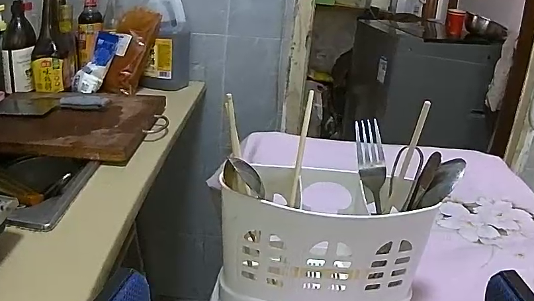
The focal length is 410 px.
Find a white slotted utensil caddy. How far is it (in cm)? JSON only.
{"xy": [344, 264], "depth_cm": 32.5}
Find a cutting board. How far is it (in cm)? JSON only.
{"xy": [109, 135], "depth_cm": 57.2}
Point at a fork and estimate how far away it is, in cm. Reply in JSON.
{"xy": [370, 168], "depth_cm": 36.7}
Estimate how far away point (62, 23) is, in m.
0.765
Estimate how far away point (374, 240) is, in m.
0.318
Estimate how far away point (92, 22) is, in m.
0.827
